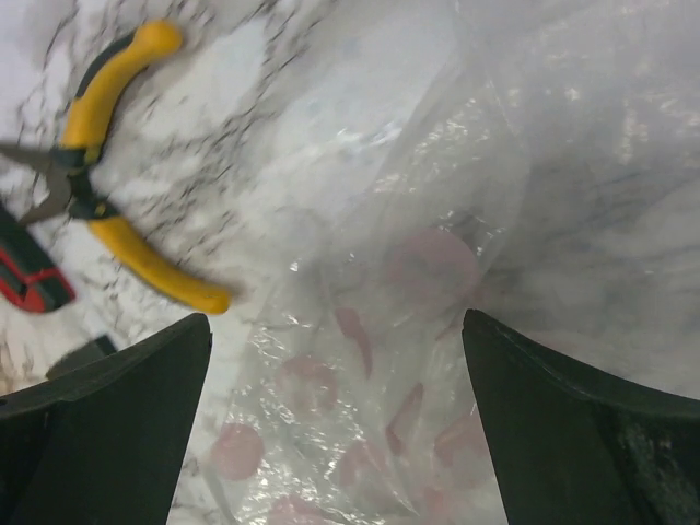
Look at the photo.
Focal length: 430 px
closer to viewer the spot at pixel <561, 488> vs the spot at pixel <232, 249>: The spot at pixel <561, 488>
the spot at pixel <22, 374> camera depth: 315 mm
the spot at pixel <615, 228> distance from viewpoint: 125 mm
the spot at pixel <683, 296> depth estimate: 124 mm
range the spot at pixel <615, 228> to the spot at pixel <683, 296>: 28 mm
